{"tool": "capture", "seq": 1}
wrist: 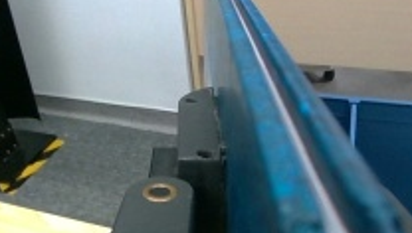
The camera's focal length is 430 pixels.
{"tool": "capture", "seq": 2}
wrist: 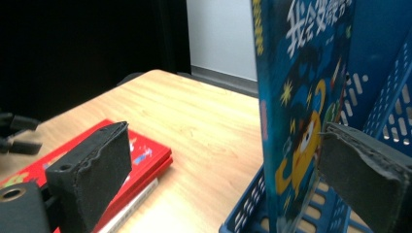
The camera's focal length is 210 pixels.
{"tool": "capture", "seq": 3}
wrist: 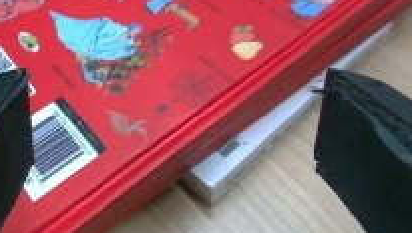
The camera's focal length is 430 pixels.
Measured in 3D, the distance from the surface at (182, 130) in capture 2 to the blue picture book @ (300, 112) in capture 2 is 28 cm.
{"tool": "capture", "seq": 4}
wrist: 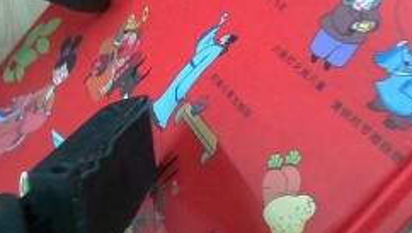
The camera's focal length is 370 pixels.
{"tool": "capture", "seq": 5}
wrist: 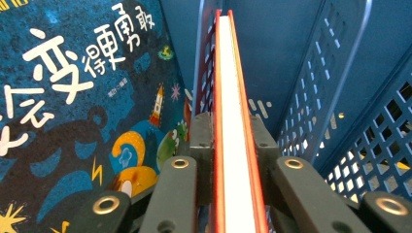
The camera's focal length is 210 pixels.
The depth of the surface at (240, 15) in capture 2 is 147 cm.
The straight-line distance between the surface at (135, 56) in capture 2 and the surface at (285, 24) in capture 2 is 180 cm.
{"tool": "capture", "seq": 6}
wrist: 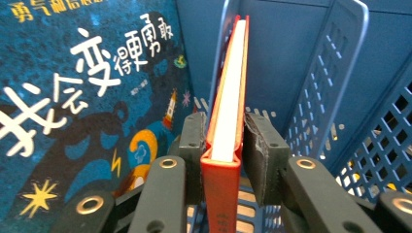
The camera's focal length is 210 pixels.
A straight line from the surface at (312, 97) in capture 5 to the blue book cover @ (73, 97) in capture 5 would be 16 cm long.
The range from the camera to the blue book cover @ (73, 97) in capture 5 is 12 cm.
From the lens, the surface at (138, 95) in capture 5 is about 18 cm away.
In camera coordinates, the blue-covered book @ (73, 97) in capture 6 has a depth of 12 cm.
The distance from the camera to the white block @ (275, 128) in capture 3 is 19 cm.
